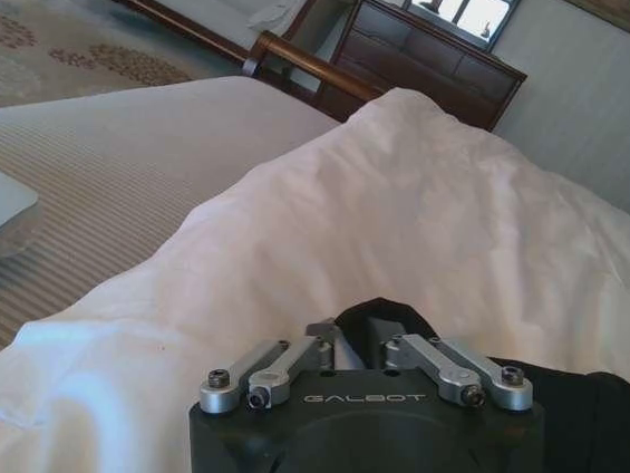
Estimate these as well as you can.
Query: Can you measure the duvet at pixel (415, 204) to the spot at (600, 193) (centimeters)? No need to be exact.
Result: Around 333 centimeters.
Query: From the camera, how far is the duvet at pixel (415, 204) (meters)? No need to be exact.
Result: Roughly 0.51 meters.
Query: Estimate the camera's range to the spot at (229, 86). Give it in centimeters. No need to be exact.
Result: It's 126 centimeters away.
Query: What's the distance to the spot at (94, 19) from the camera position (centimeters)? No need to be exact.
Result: About 282 centimeters from the camera.
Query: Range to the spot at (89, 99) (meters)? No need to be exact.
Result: It's about 0.79 meters away.
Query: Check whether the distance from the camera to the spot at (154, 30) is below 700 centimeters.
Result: Yep.
